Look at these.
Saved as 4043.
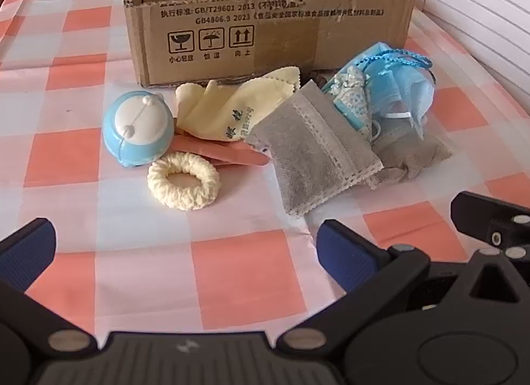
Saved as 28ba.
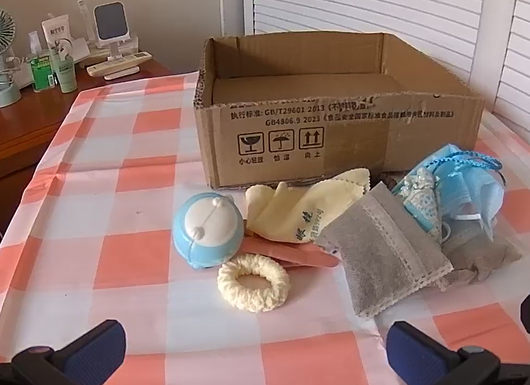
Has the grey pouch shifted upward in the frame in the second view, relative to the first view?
no

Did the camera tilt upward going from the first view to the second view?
yes

